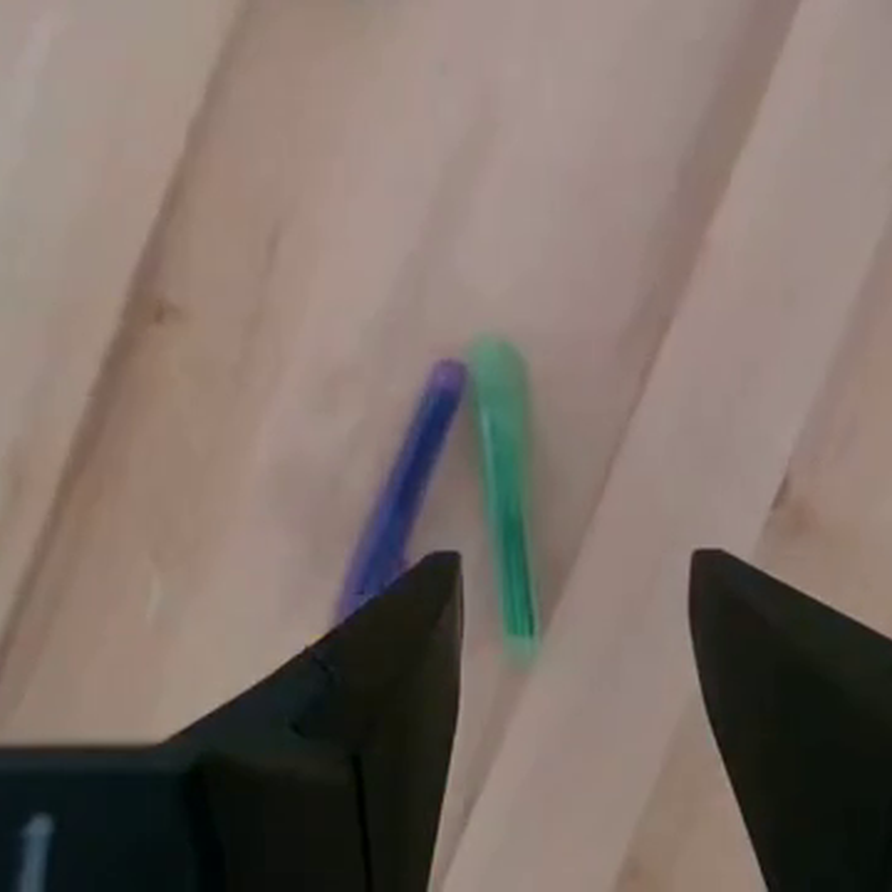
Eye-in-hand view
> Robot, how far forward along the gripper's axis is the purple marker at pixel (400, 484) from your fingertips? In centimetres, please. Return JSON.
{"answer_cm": 10.6}
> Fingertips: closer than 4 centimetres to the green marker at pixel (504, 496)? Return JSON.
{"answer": false}
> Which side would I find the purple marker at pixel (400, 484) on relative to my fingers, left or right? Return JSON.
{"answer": "left"}
